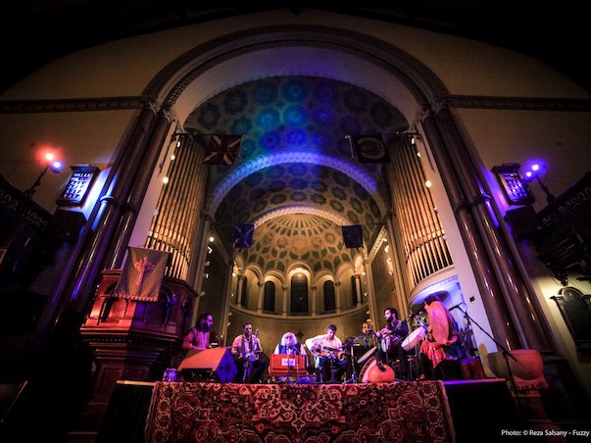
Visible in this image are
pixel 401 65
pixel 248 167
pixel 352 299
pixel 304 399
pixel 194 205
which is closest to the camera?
pixel 304 399

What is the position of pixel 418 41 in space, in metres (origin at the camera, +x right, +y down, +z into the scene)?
(4.26, -6.23, 9.27)

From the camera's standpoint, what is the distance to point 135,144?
22.9 ft

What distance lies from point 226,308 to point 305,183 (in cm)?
844

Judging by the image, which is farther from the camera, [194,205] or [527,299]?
[194,205]

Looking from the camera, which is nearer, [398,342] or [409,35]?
[398,342]

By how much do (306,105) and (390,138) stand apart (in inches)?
164

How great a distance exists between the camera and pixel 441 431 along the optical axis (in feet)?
8.94

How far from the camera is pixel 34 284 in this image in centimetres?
508

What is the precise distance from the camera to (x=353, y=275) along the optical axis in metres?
20.8

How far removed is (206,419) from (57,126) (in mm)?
8412

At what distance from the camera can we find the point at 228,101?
1165 cm

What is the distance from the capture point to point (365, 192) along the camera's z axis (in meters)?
14.9

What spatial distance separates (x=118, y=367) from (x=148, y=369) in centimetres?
40

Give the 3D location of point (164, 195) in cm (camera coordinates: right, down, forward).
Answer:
(-465, -92, 977)

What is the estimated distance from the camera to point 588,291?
199 inches

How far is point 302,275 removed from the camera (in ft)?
73.6

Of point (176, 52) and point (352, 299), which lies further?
point (352, 299)

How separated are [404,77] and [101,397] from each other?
10.3 meters

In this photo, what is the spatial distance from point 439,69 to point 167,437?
10.8 meters

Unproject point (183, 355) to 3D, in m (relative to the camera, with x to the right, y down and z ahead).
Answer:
(-2.32, 2.79, 5.72)

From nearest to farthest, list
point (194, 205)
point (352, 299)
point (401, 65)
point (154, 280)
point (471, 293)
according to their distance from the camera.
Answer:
1. point (154, 280)
2. point (471, 293)
3. point (401, 65)
4. point (194, 205)
5. point (352, 299)

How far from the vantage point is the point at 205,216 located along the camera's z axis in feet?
41.0
